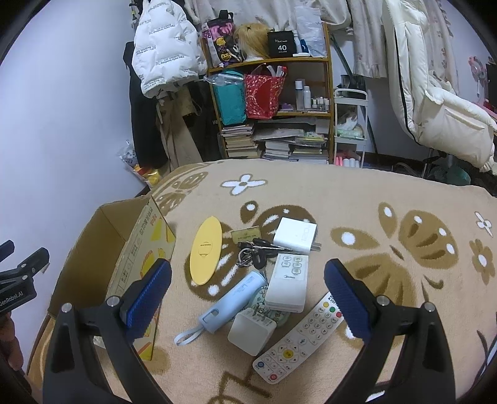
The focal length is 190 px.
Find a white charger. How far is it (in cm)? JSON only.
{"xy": [296, 234], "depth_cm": 29.9}
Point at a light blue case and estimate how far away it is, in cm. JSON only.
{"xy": [234, 297], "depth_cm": 23.4}
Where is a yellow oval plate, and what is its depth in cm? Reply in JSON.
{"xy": [206, 249], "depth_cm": 31.7}
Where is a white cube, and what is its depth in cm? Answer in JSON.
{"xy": [252, 331], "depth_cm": 18.5}
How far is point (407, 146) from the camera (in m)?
1.021
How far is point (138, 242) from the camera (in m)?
0.230
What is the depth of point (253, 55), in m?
0.827
